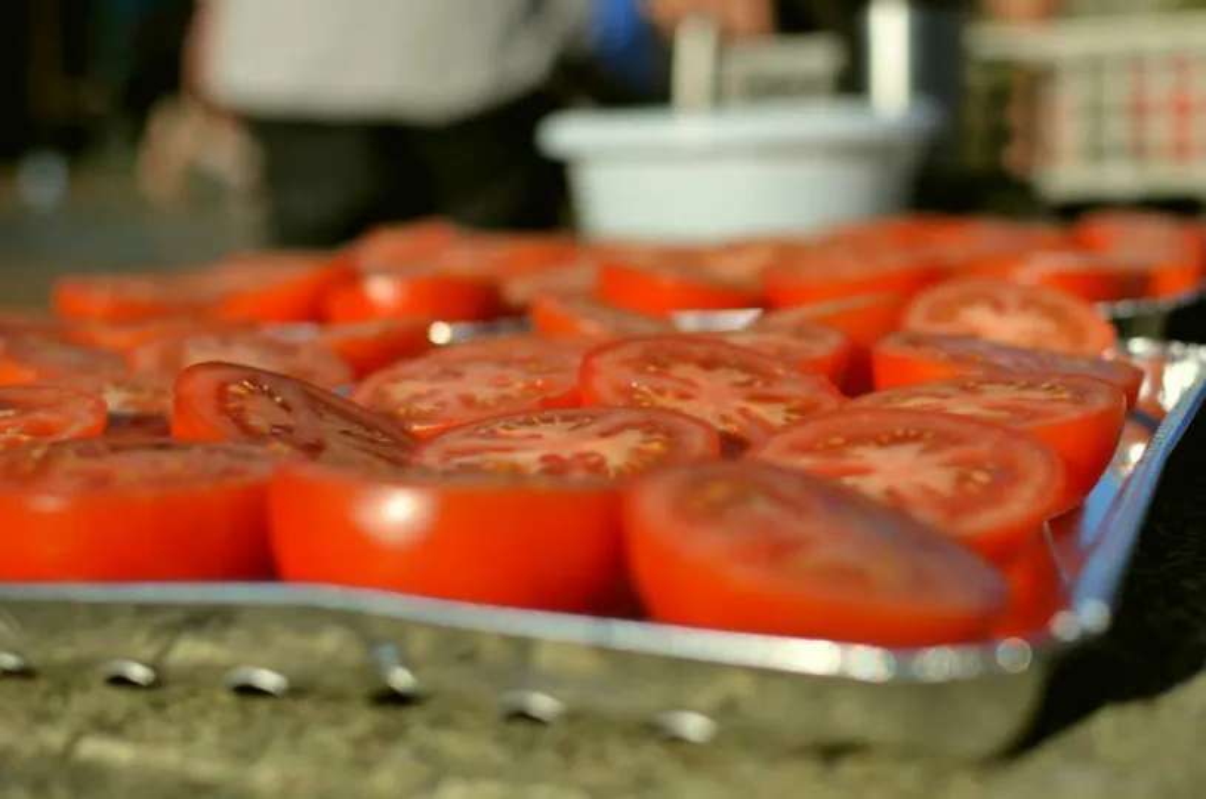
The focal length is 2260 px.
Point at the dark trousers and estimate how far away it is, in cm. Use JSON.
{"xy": [407, 175], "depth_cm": 254.4}
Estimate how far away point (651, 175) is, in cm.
224.3
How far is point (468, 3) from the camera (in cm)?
239.5
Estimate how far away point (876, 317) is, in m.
1.525
